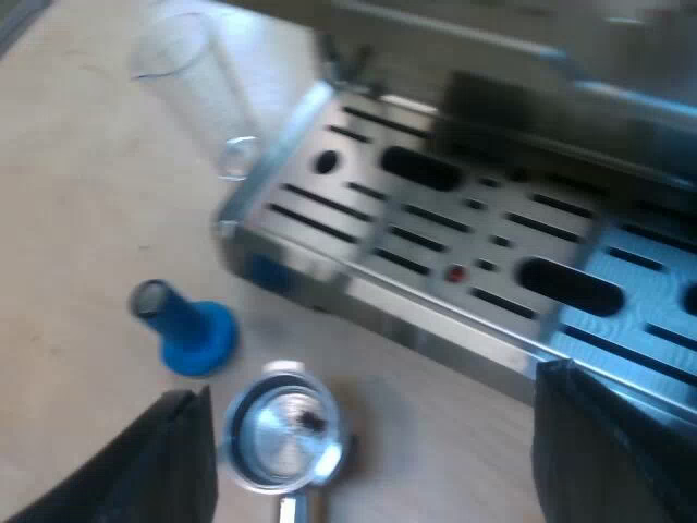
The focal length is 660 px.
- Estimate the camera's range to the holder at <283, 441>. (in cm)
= 34.3
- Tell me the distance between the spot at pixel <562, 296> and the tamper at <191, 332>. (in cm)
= 21.3
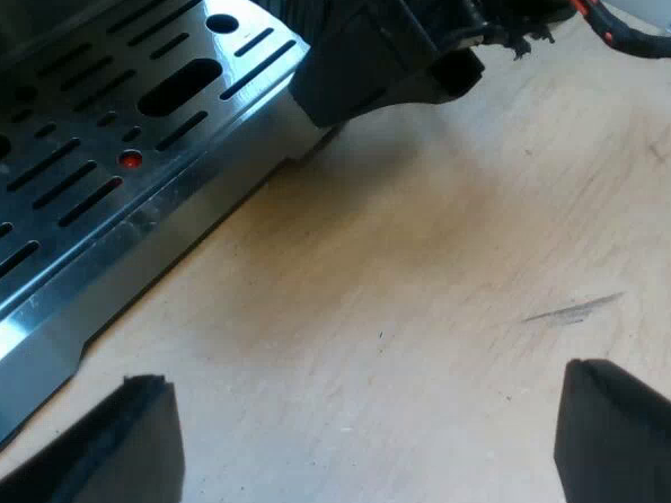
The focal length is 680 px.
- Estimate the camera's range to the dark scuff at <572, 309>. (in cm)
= 38.7
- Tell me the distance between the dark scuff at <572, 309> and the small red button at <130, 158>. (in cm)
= 25.2
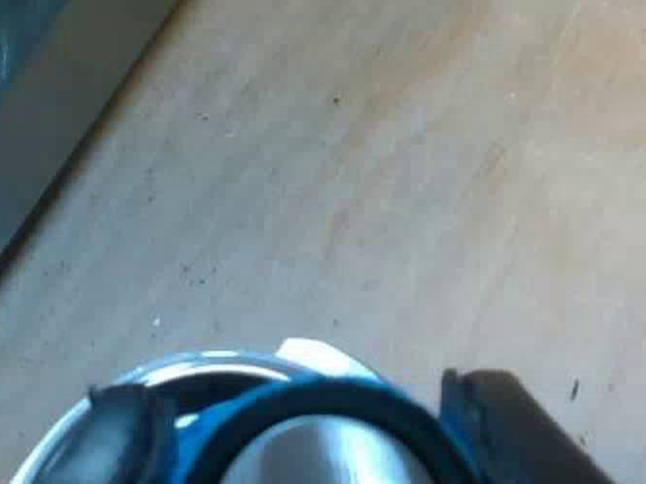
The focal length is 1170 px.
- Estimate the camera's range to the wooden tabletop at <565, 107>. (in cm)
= 24.5
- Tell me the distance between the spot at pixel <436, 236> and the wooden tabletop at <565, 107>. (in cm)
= 4.0
